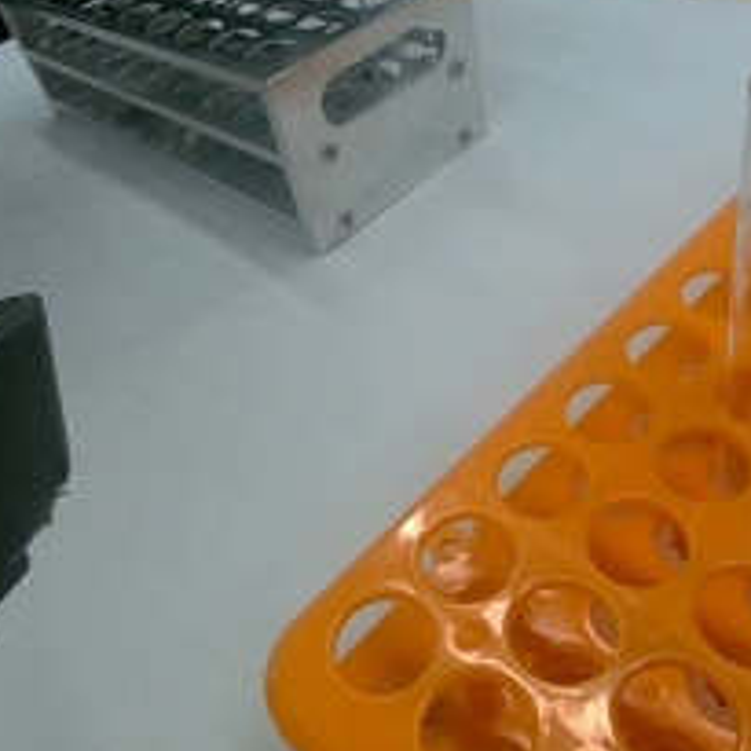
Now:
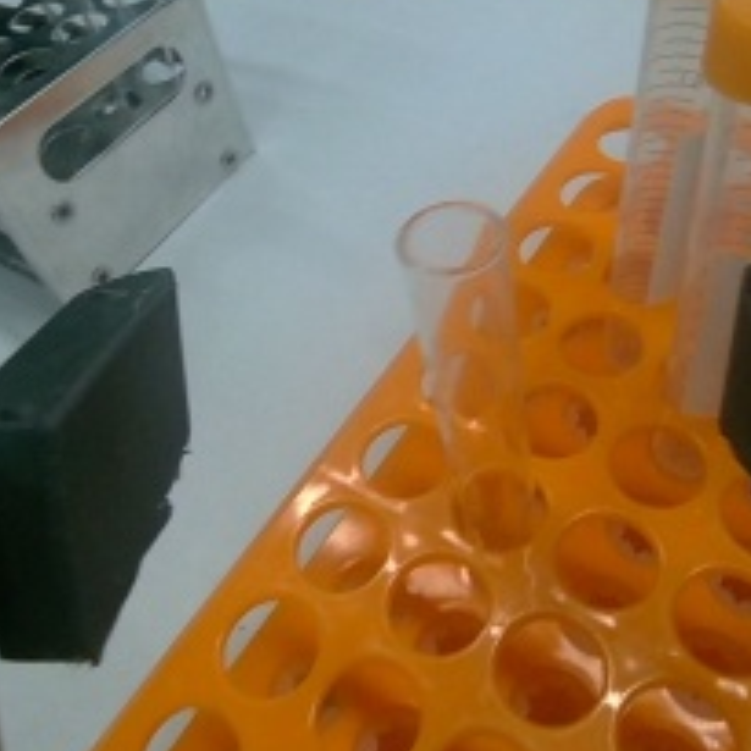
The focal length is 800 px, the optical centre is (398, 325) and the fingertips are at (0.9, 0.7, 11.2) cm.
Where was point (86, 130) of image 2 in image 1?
[355, 88]
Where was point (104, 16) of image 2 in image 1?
out of view
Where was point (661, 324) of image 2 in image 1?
out of view
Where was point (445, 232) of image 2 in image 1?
out of view
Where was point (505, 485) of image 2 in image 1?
out of view
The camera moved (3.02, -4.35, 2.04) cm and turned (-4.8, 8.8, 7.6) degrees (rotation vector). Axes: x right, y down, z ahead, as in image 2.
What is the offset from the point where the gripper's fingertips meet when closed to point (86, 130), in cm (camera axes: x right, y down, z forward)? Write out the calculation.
Match in image 1: (355, 88)
Lens distortion: small
Corrected for the turn = (355, 88) rotated by (4.8, -8.8, -7.6) degrees = (189, 23)
Shift in y = 23 - 130 = -107 px
Pixels from centre = 23 - 325 = -302 px
Depth = (focal length * move down - pixels from centre * move ahead) / shift = (800 * (-4.35) - (-302) * 2.04) / (-107) = (-3480 - (-616.08)) / (-107) = -2863.92 / (-107) = 26.8 cm
Right of the camera = (x - centre x) * depth / focal length = (86 - 398) * 26.8 / 800 = -10.5 cm
Down from the camera = (y - centre y) * depth / focal length = (130 - 325) * 26.8 / 800 = -6.5 cm
From the fingertips = (right, down, depth) - fingertips = (-10.5, -6.5, 26.8) - (0.9, 0.7, 11.2) = (-11.4, -7.2, 15.6) cm
Would the fingertips close on that exact spot? no
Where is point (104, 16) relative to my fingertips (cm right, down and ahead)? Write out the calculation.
Match in image 1: out of view, so can't triangulate
Depth ≈ 26.4 cm
Right of the camera = (x - centre x) * depth / focal length = (104 - 398) * 26.4 / 800 = -9.7 cm
Down from the camera = (y - centre y) * depth / focal length = (16 - 325) * 26.4 / 800 = -10.2 cm
From the fingertips = (right, down, depth) - fingertips = (-9.7, -10.2, 26.4) - (0.9, 0.7, 11.2) = (-10.6, -10.9, 15.2) cm
Would the fingertips close on that exact spot? no
